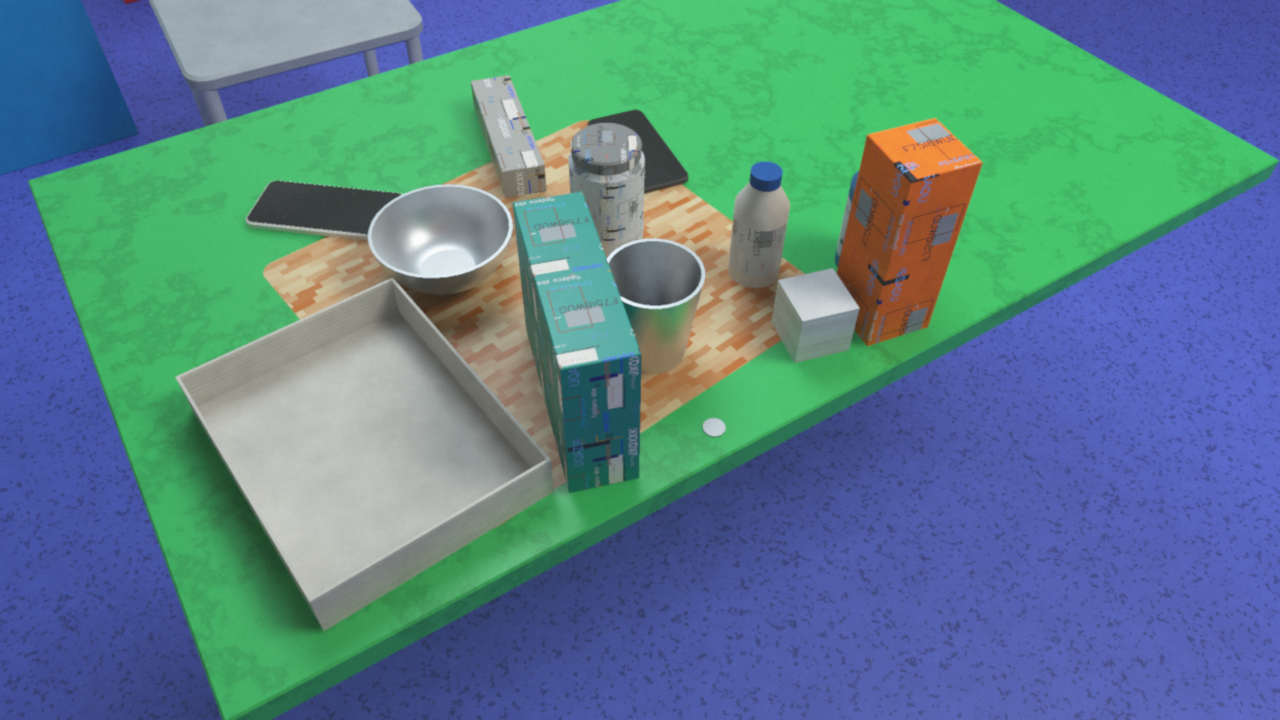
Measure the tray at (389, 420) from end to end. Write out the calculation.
Actual size ≈ 21.4 cm
Endpoints: (249, 504), (473, 371)
Apparent size = √((473 − 249)² + (504 − 371)²) = 261 px
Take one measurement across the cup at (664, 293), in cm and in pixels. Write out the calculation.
Actual size ≈ 11.2 cm
Endpoints: (648, 239), (683, 356)
Apparent size = √((683 − 648)² + (356 − 239)²) = 122 px
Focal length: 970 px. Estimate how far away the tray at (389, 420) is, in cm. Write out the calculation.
Depth = focal length × actual size ÷ apparent size = 970 × 21.4 ÷ 261 = 79.5 cm
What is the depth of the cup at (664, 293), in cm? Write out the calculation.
Depth = focal length × actual size ÷ apparent size = 970 × 11.2 ÷ 122 = 89.0 cm
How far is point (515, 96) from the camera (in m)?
1.145
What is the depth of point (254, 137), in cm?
114.7
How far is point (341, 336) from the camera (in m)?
0.924
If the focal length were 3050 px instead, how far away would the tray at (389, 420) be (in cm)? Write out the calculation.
Depth = focal length × actual size ÷ apparent size = 3050 × 21.4 ÷ 261 = 250.1 cm
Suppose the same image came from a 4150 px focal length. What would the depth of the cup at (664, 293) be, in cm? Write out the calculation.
Depth = focal length × actual size ÷ apparent size = 4150 × 11.2 ÷ 122 = 381.0 cm
